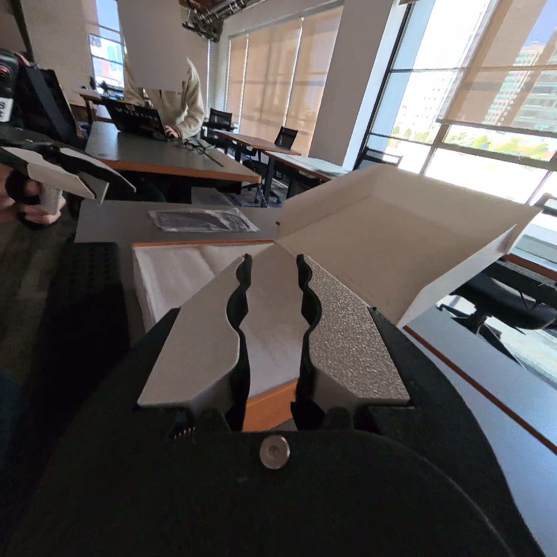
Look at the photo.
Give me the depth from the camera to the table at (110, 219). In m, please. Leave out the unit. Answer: 0.662
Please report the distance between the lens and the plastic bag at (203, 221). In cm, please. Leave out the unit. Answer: 78.2
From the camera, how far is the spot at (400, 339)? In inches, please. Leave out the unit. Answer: 3.2
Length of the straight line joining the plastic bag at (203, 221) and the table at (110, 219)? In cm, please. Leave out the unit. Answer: 24.4
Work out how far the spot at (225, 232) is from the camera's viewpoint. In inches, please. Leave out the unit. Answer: 29.7
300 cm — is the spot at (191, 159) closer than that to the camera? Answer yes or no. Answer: yes
